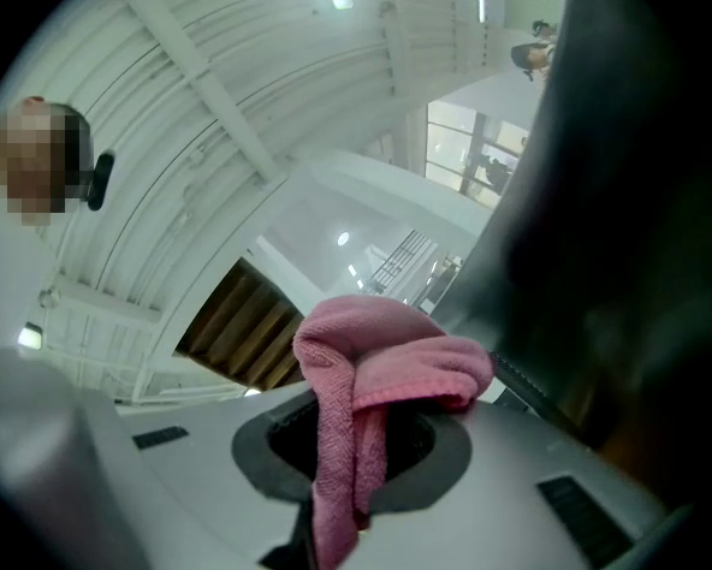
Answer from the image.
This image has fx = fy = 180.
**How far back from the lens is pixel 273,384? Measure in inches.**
The distance from the camera to pixel 273,384 is 79.6 inches.

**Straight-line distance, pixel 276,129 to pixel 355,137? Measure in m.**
Pixel 355,137 lies at a distance from pixel 276,129 of about 0.751 meters.

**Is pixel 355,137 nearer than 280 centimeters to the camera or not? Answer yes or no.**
yes

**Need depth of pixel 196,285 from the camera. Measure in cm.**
The camera sees pixel 196,285 at a depth of 121.6 centimeters.

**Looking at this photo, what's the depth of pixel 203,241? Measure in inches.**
Pixel 203,241 is at a depth of 49.8 inches.

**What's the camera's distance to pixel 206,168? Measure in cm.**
The z-distance from the camera to pixel 206,168 is 99.6 centimeters.

